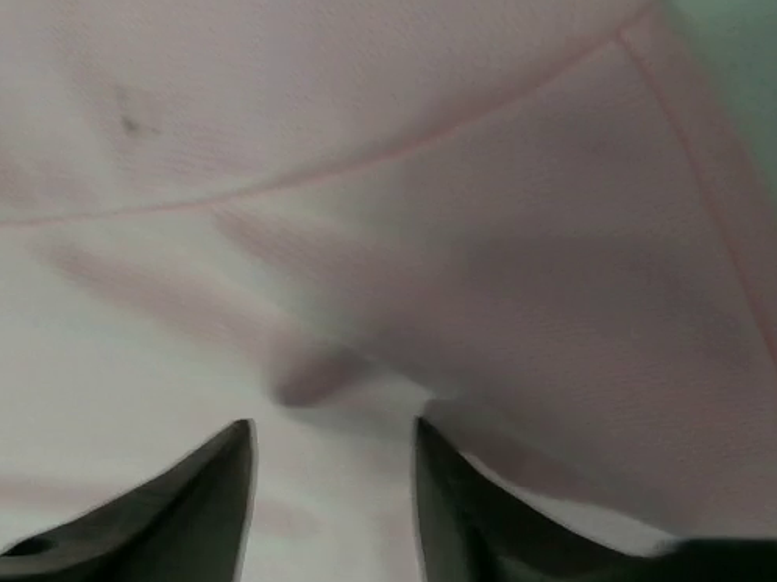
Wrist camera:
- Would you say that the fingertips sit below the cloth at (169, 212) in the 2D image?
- Yes.
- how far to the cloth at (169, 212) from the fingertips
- The cloth at (169, 212) is 6.4 centimetres away.
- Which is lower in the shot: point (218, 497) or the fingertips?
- In the shot, point (218, 497) appears lower than the fingertips.
